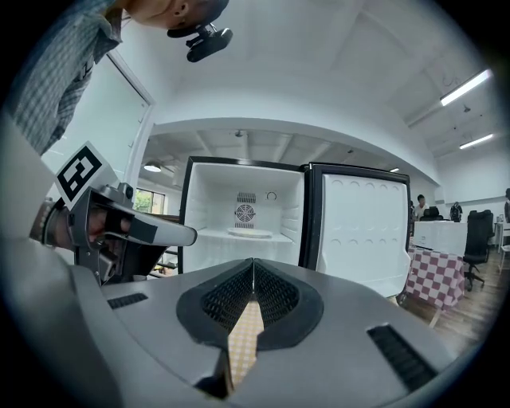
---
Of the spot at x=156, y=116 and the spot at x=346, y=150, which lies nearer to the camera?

The spot at x=156, y=116 is nearer the lens.

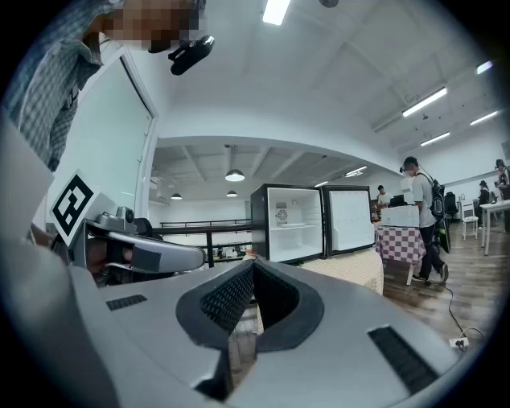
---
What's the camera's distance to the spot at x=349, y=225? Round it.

The depth is 27 in.

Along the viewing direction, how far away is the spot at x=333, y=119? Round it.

79 in or so.

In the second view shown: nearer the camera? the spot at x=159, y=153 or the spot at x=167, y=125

The spot at x=167, y=125, it seems.

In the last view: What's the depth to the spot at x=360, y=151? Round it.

Around 84 in.

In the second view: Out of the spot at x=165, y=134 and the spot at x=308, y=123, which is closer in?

The spot at x=165, y=134 is closer.

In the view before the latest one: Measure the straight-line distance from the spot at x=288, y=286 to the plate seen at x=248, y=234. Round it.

It comes to 14 in.

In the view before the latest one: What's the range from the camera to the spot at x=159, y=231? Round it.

Roughly 4 in.

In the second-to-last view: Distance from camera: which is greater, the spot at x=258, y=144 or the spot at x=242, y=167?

It's the spot at x=258, y=144.

